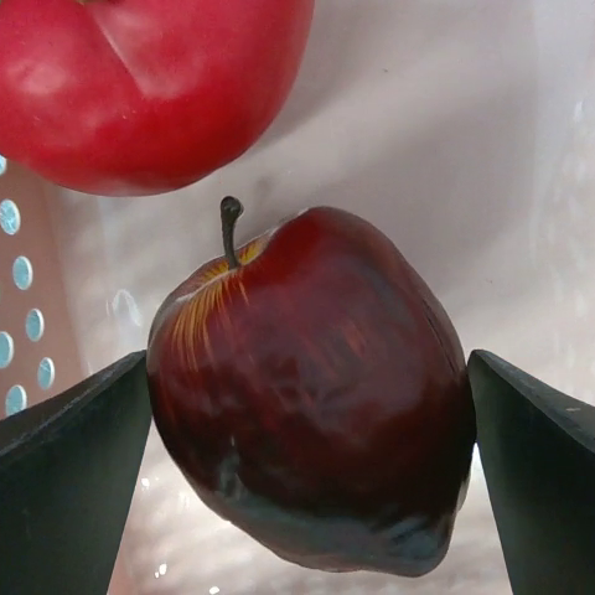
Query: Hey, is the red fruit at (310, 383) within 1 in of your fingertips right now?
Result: no
